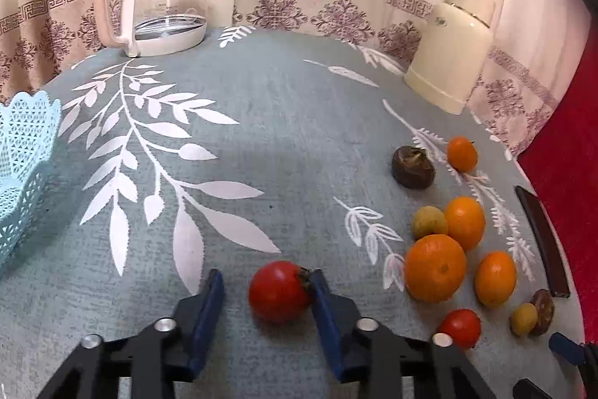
Query: For the dark fruit at x=413, y=169, the stationary target, which direction must the red tomato at x=279, y=296 be moved horizontally in the image?
Result: right
Query: Assuming the dark fruit at x=413, y=169 stays put, should the red tomato at x=279, y=296 be carried down or up in the picture to reach it?
Result: up
Query: When the dark fruit at x=413, y=169 is the comparison point, does the red tomato at x=279, y=296 sit closer to the camera or farther from it?
Result: closer
Query: Is the red tomato at x=279, y=296 wider than 10 mm in width?
Result: yep
